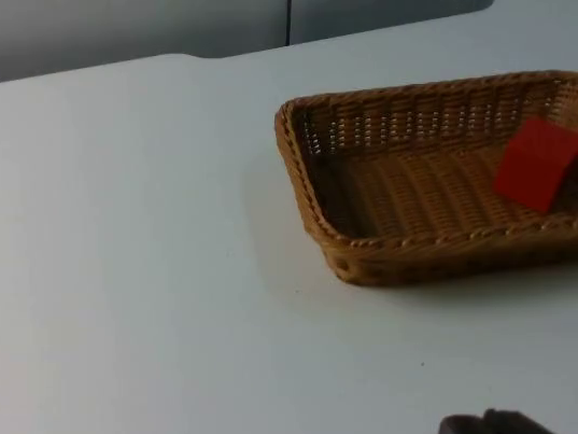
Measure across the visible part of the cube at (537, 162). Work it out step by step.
Real size ≈ 7.1 cm
Edges: (521, 204), (552, 124)
Size in the image = √((552 − 521)² + (204 − 124)²) = 86 px
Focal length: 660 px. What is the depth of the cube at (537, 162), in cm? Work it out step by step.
Depth = focal length × real size / size in the image = 660 × 7.1 / 86 = 54.5 cm
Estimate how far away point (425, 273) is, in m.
0.504
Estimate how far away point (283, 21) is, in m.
0.820
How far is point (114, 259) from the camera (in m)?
0.548
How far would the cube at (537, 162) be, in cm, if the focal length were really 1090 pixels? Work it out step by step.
Depth = focal length × real size / size in the image = 1090 × 7.1 / 86 = 90.0 cm
